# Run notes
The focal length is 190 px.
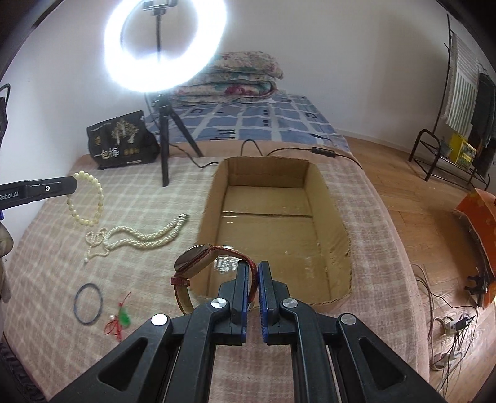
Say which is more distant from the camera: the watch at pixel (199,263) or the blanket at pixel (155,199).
blanket
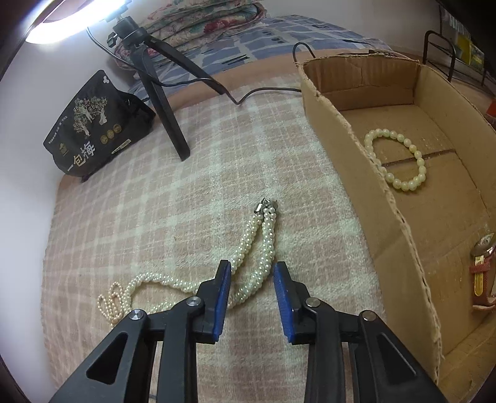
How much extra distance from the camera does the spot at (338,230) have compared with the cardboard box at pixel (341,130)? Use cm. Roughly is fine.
4
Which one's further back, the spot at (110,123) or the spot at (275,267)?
spot at (110,123)
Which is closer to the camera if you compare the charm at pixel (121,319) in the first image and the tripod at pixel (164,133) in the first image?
charm
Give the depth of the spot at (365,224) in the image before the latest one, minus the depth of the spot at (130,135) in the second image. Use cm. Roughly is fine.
4
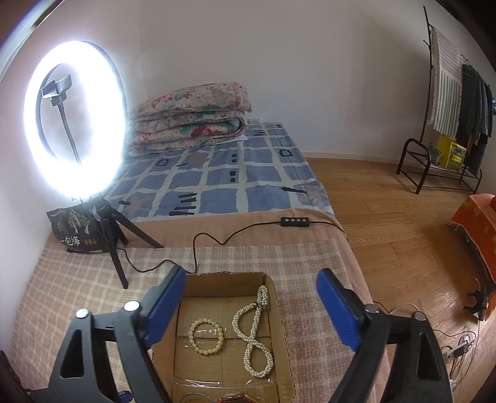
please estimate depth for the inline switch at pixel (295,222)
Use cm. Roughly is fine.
44
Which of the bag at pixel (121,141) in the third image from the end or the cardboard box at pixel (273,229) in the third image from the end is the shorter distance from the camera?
cardboard box
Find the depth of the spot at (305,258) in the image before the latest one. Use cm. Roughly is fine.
12
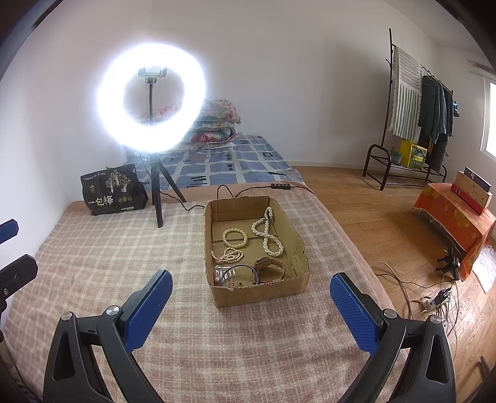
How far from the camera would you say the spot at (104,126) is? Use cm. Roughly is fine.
74
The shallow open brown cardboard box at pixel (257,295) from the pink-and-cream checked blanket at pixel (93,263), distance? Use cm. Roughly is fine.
40
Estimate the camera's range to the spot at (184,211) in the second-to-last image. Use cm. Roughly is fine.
53
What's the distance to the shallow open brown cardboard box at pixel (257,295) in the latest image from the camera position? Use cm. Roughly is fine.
28
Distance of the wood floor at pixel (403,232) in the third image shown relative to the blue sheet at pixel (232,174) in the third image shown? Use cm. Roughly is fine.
96
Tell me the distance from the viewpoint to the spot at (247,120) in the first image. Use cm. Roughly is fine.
73
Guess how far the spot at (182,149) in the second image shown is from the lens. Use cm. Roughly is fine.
20
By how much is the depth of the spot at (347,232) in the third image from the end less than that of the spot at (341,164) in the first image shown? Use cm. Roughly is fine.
33
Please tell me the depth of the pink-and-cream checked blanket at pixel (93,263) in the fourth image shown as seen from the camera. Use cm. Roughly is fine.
34
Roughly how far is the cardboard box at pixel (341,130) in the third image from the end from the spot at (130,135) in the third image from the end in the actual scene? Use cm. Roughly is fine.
31
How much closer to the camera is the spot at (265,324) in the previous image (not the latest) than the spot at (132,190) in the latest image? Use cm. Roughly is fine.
24
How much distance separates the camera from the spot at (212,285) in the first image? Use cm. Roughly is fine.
23
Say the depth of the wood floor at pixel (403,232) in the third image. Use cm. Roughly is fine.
81
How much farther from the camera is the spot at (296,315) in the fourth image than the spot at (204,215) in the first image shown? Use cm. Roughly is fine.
5
